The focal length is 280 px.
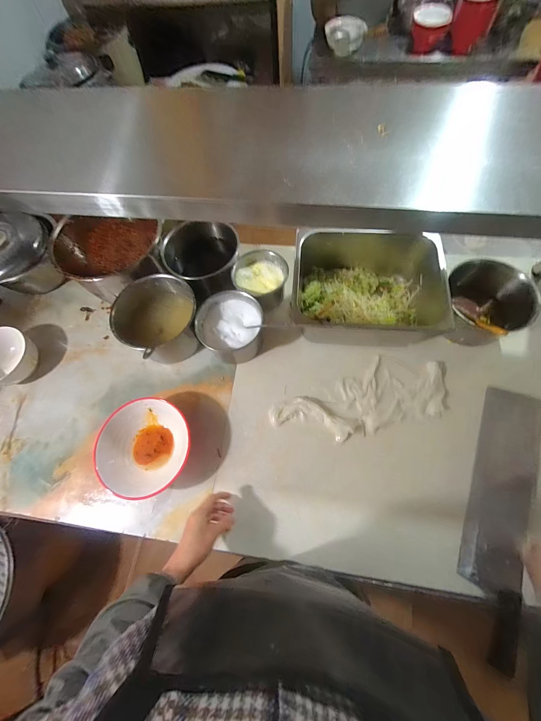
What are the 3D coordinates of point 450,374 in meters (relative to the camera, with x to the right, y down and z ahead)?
(0.427, 0.033, 0.651)

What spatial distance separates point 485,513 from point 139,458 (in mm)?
723

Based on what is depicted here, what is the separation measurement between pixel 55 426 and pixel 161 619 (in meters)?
0.594

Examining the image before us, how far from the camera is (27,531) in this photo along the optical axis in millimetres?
1064

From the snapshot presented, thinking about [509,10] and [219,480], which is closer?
[219,480]

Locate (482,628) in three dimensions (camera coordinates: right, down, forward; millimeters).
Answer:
(386, 489, 502)

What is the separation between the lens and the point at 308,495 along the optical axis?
58.6 cm

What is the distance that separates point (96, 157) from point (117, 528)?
1.535 metres

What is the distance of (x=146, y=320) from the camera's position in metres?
0.712

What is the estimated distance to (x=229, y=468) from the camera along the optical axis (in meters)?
0.616

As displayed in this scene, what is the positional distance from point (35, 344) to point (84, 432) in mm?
279

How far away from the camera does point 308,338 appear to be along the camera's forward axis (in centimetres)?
70.3

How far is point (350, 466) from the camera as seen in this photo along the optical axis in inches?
23.47

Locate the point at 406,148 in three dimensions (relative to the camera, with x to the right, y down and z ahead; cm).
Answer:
(81.1, -126.3, 164.1)

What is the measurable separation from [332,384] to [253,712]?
53.9 centimetres

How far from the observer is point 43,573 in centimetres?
115.0

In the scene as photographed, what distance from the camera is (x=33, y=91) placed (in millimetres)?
992

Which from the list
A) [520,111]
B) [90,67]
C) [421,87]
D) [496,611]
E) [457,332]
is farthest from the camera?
[421,87]

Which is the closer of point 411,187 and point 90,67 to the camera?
point 90,67

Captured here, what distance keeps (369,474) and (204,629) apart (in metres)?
0.438

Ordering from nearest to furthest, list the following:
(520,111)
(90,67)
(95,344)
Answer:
(95,344)
(90,67)
(520,111)

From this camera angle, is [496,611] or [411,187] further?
[411,187]

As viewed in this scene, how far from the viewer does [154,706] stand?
7.29 inches
